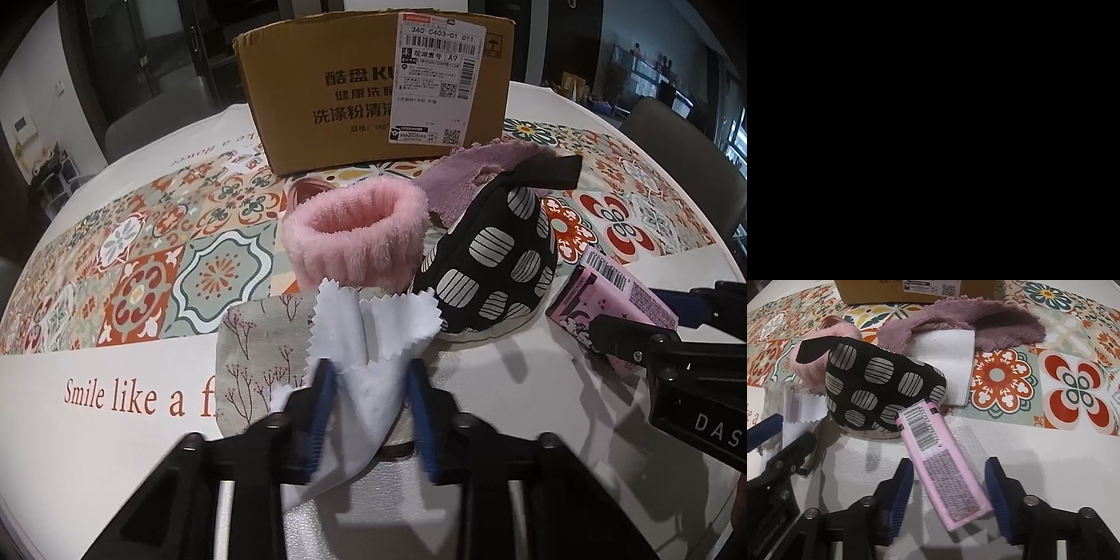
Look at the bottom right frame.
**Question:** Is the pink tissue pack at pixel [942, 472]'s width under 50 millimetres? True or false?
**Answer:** true

